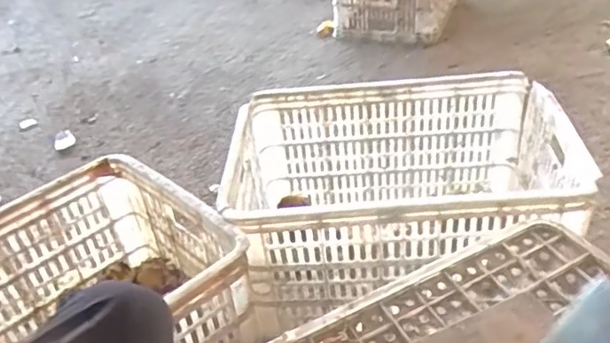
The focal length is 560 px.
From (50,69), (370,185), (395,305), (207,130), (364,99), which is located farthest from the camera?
(50,69)

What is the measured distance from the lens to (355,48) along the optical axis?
5.084ft

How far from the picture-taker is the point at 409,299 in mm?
581

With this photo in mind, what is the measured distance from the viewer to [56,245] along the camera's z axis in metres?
0.793

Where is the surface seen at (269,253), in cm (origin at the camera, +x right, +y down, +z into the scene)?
(-4.8, 11.0, 75.1)

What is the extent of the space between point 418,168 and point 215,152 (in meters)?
0.399

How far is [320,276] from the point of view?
2.552 feet

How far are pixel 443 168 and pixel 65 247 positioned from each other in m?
0.629

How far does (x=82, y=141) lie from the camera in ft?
3.877

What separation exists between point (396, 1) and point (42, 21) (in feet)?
2.917

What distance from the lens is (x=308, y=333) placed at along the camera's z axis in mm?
551

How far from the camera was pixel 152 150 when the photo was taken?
1.167 m

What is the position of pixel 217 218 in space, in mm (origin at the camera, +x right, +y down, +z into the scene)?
(-108, 58, 698)

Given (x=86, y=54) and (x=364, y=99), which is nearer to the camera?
(x=364, y=99)

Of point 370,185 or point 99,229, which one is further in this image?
point 370,185

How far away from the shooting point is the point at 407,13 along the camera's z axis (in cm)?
144.4

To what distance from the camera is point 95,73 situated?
135.0 cm

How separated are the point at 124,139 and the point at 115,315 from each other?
0.740 m

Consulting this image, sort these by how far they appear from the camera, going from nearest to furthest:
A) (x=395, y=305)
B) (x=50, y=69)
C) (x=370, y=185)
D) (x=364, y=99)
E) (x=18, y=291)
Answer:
1. (x=395, y=305)
2. (x=18, y=291)
3. (x=364, y=99)
4. (x=370, y=185)
5. (x=50, y=69)

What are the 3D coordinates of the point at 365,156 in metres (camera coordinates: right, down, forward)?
(0.106, -0.026, 0.977)

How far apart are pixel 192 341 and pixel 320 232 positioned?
0.672 feet

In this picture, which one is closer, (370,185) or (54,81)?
(370,185)

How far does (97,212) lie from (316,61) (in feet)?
3.027
